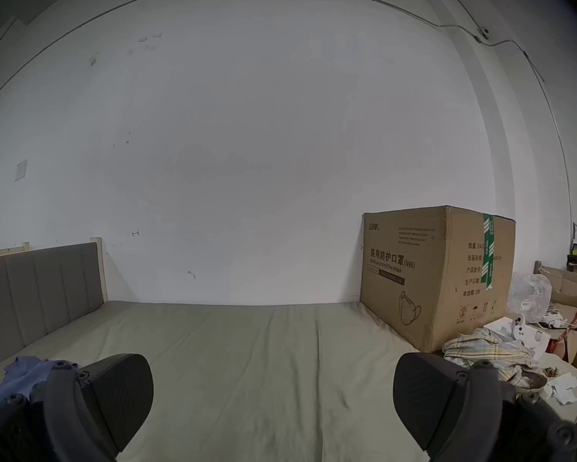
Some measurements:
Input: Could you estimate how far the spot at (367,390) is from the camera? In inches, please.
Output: about 16.7 in
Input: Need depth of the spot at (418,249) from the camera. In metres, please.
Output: about 0.700 m
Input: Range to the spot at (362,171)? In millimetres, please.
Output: about 1154 mm
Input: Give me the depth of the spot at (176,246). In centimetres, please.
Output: about 102.6 cm
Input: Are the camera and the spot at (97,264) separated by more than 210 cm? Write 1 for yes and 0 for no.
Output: 0
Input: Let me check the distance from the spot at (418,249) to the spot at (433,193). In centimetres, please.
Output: about 77.2 cm
